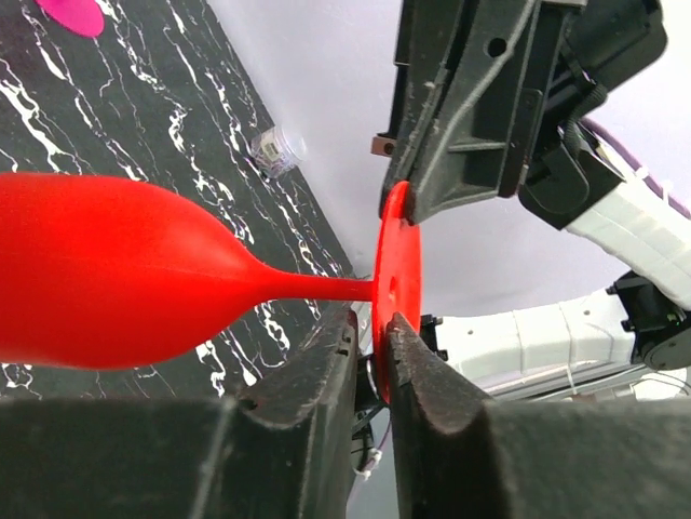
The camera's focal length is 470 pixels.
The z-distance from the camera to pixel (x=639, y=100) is 24.5 inches.
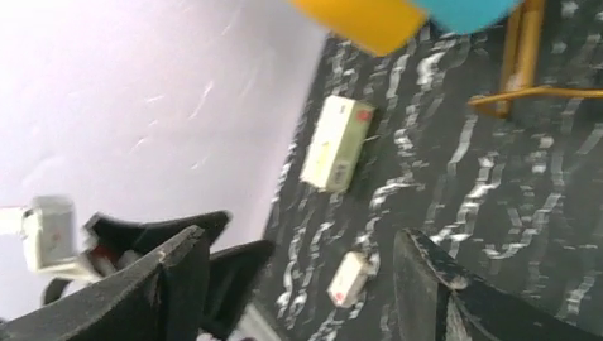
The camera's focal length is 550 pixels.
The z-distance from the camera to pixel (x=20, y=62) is 27.0 inches.
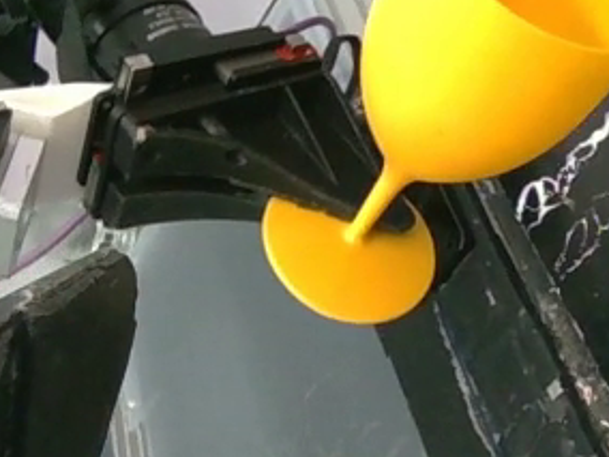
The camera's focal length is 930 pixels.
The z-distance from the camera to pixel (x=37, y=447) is 4.6 inches.
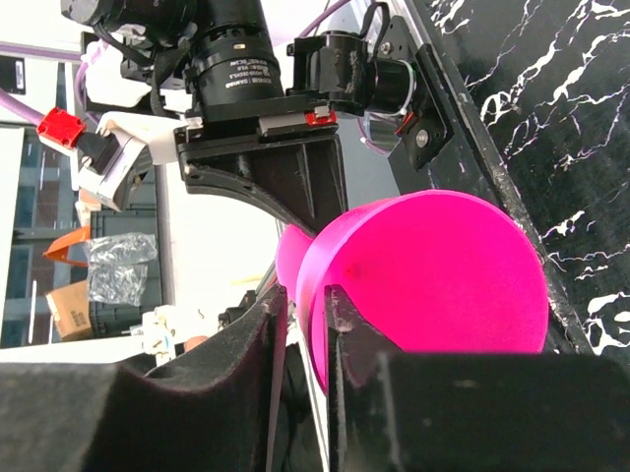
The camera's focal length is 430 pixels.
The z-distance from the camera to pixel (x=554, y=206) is 13.4 inches.
